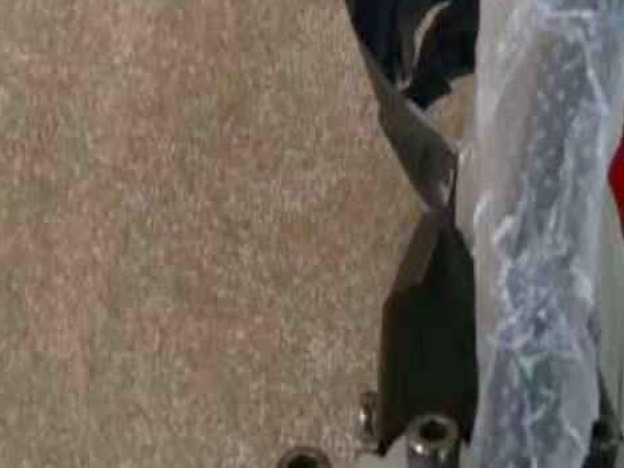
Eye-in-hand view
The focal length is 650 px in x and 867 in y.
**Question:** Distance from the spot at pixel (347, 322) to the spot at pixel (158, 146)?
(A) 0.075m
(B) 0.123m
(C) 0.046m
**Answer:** B

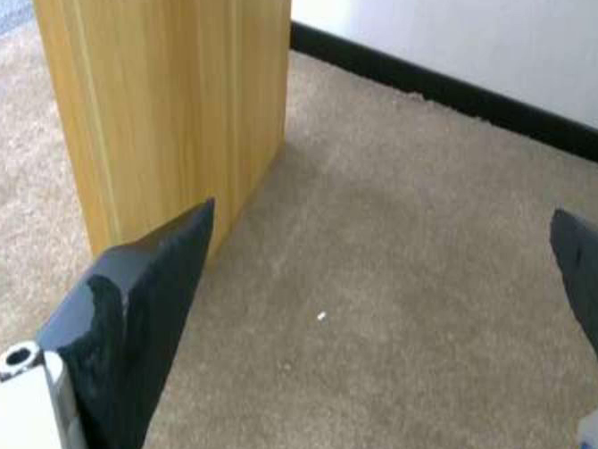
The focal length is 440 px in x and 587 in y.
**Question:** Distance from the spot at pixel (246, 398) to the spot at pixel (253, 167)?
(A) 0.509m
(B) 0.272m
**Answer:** B

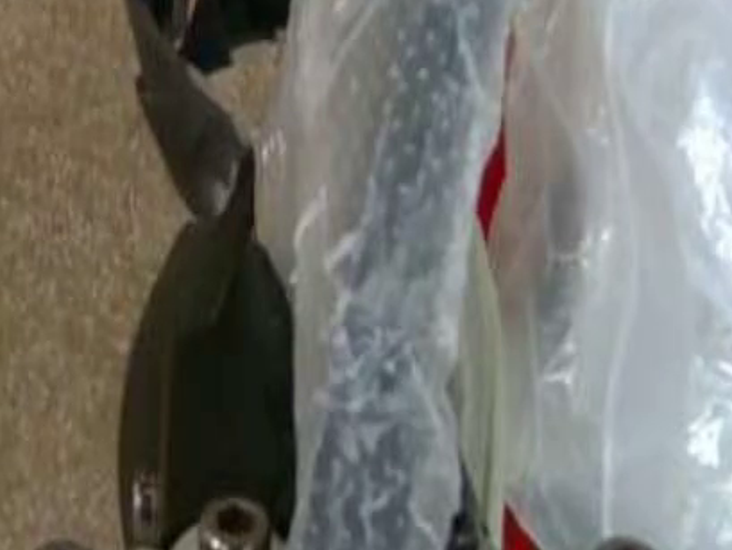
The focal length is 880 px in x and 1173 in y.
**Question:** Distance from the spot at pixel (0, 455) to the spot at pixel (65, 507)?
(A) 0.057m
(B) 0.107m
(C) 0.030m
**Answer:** C

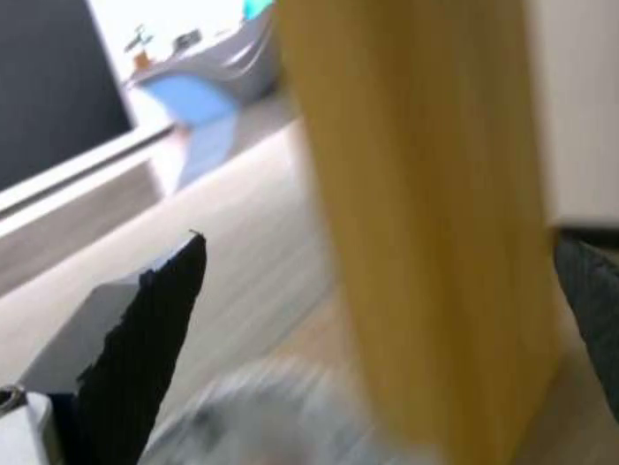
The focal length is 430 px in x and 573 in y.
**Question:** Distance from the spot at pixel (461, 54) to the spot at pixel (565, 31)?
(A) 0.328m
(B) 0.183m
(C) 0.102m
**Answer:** A

